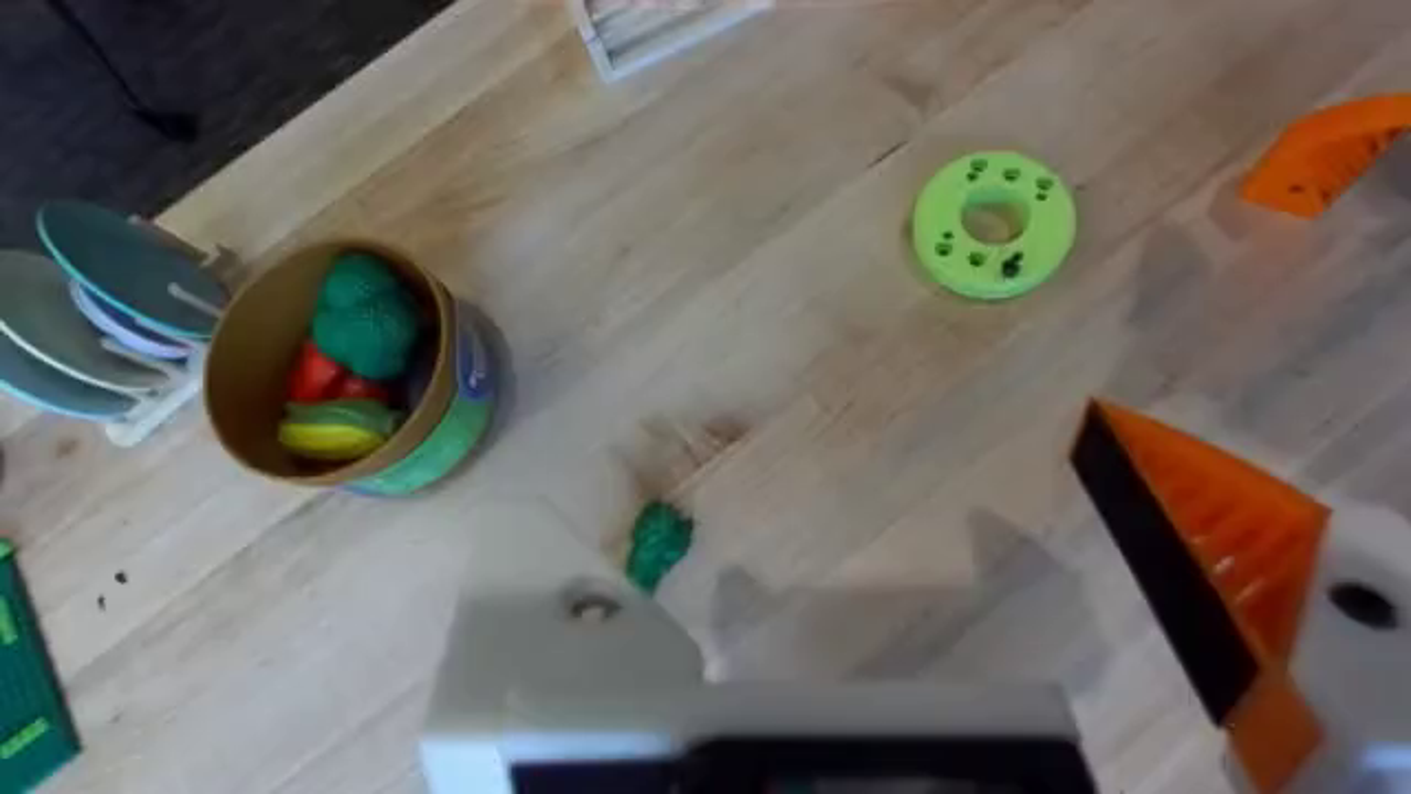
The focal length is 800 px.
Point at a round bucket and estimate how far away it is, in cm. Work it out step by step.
Location: (261, 331)
Opposite edges: (213, 345), (492, 385)
Span in the image = sqrt((492 - 213)^2 + (385 - 345)^2) = 282 px
Physical span ≈ 14.9 cm
Depth = focal length * physical span / span in the image = 800 * 14.9 / 282 = 42.3 cm
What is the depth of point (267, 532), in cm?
50.3
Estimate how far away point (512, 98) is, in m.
0.570
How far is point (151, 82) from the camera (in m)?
1.805
